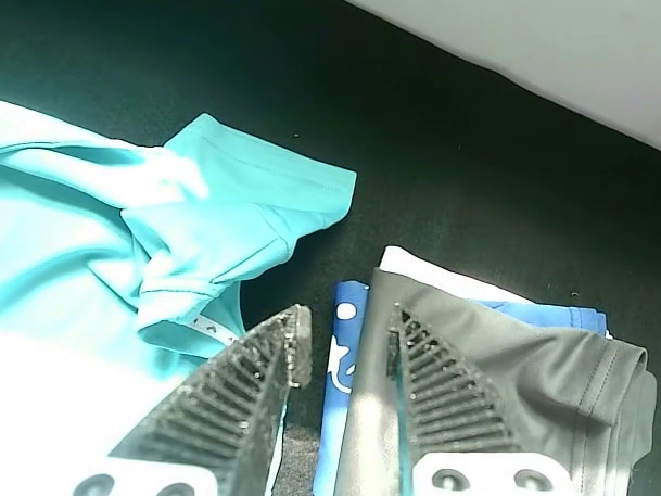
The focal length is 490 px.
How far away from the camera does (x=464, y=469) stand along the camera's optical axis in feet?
0.25

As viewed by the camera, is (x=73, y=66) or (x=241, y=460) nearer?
(x=241, y=460)

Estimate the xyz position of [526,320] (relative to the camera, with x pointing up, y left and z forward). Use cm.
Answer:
(-4.4, -11.9, 30.1)

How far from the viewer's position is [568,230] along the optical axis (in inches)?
14.90

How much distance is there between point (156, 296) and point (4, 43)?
0.21 m

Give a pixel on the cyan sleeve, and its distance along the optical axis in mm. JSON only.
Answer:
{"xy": [243, 207], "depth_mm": 275}

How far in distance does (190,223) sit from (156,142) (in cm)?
9.8

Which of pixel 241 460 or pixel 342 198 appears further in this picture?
pixel 342 198

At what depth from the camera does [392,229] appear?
13.67 inches

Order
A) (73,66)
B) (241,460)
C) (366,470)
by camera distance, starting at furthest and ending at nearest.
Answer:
(73,66), (366,470), (241,460)

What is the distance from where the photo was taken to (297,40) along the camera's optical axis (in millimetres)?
363

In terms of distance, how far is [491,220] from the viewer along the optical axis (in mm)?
365

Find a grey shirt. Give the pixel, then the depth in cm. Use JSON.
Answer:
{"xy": [505, 360], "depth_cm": 28.6}

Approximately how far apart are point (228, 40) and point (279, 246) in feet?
0.58

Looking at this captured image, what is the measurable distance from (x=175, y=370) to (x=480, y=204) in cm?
24.0

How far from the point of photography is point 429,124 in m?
0.37

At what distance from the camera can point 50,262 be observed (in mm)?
289

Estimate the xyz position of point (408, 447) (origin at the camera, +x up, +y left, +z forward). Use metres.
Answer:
(-0.035, -0.014, 0.086)

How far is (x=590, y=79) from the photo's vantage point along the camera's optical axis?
1.236 ft
